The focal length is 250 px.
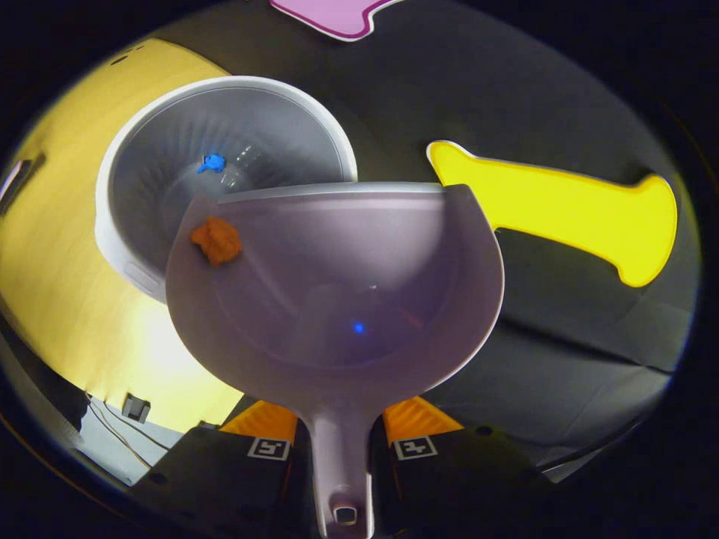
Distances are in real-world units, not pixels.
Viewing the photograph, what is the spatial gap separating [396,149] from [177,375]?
0.559 m

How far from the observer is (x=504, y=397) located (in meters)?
0.433

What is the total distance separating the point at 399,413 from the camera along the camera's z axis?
0.300ft

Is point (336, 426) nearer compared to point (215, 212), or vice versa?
point (336, 426)

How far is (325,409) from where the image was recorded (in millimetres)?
94

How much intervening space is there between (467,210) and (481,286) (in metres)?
0.062

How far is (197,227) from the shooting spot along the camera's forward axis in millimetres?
144

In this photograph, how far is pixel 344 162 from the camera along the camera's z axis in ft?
0.748

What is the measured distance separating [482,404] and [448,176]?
57.7cm

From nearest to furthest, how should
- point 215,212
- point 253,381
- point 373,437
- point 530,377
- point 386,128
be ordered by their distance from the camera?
1. point 373,437
2. point 253,381
3. point 215,212
4. point 386,128
5. point 530,377

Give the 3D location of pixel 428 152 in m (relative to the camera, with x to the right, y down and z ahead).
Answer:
(0.081, -0.150, 0.235)

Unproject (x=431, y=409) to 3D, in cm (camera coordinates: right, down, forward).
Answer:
(3.6, 7.5, 9.2)

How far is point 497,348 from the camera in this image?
1.534ft

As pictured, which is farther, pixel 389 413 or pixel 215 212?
pixel 215 212

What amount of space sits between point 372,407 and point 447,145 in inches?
10.43

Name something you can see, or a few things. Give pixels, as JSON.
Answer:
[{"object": "dustpan", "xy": [338, 299]}, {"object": "garbage bin", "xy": [144, 254]}]

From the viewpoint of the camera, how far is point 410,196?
0.163 m

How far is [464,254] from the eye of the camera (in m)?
0.156
